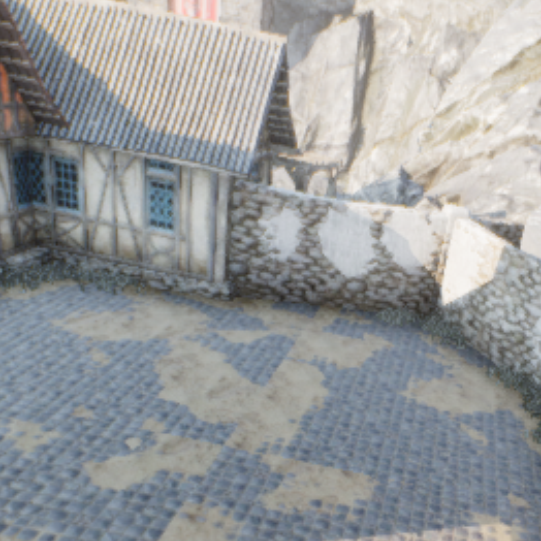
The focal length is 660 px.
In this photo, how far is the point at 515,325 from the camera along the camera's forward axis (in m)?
16.0

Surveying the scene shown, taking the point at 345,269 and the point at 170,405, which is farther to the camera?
the point at 345,269

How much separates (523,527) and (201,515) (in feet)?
17.3

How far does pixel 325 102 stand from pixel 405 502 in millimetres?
41336

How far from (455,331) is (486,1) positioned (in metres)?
30.7

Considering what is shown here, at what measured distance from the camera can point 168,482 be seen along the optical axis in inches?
424

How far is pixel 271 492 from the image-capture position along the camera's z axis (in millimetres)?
10636

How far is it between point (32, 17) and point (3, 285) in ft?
22.8

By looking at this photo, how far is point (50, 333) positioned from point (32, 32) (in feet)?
27.2

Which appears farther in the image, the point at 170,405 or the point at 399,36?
the point at 399,36

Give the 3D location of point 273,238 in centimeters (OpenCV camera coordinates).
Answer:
(21, -74, 1884)

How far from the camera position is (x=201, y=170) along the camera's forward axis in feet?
60.0

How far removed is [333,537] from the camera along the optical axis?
377 inches

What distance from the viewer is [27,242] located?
19748 millimetres

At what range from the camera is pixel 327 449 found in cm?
1202

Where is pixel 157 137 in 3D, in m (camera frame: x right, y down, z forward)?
(-2.49, -3.00, 18.22)

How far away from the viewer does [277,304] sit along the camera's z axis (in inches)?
751

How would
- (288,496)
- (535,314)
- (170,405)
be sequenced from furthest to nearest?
(535,314)
(170,405)
(288,496)

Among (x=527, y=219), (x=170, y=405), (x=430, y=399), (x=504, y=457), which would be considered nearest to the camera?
(x=504, y=457)

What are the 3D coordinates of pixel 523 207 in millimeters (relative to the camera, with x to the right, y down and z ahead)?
(8306, -2110, 21478)

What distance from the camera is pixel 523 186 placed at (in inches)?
878

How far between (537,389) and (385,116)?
30.1 metres

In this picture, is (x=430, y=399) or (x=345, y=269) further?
(x=345, y=269)
